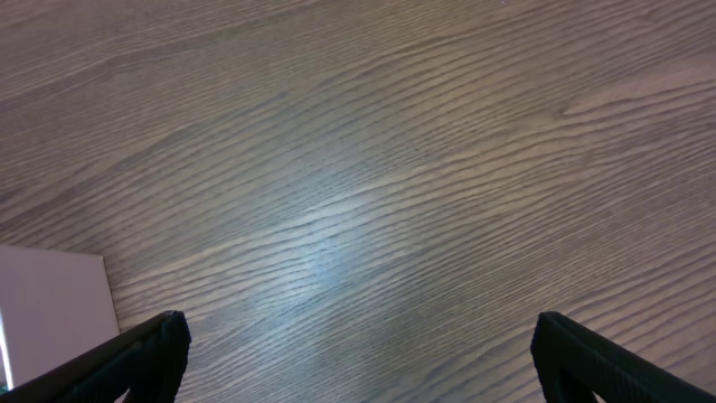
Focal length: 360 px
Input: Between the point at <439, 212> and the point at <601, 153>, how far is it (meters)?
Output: About 0.171 m
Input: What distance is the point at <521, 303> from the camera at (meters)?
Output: About 0.313 m
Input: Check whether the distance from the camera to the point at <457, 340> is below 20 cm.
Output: No
